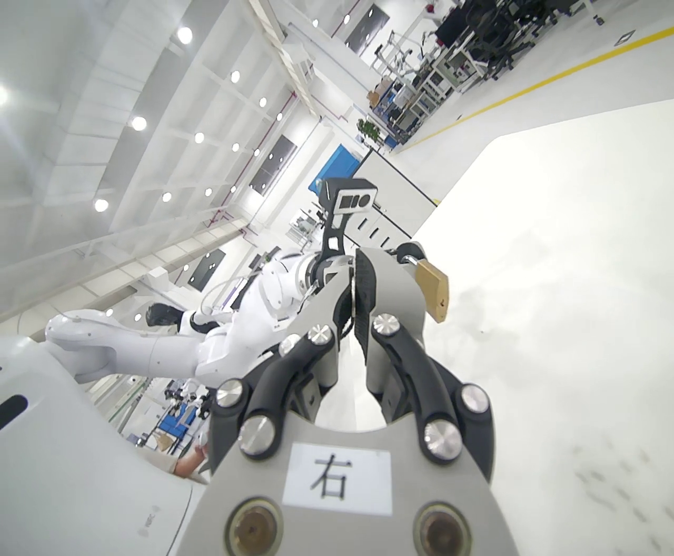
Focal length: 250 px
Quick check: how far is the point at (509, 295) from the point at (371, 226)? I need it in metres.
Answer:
1.848m
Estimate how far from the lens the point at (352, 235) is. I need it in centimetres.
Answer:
212.3cm
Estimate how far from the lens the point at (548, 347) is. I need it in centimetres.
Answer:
22.6cm
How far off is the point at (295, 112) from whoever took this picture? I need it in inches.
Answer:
269.8in
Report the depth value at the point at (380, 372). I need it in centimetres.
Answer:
9.6cm
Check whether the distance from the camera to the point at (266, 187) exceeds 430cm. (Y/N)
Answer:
Y
